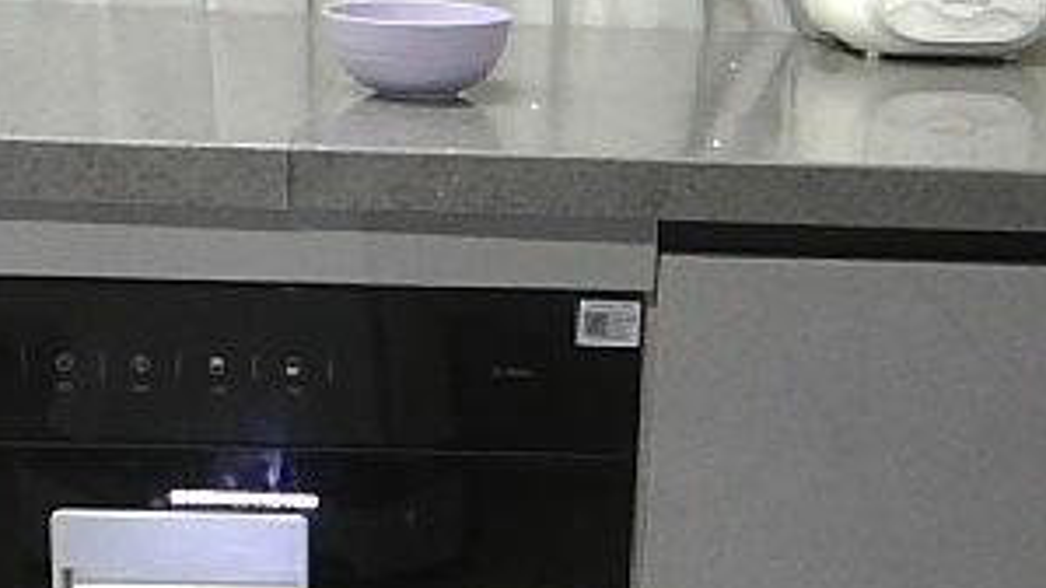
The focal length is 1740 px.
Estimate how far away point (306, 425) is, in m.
1.113
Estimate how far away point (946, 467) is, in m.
1.130
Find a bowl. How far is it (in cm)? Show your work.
Location: (414, 47)
Endpoints: (334, 49), (502, 49)
Size in the image = 502 − 334 = 168 px
True size ≈ 11.5 cm
Depth = focal length × true size / size in the image = 1740 × 11.5 / 168 = 119.1 cm
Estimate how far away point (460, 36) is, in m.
1.177
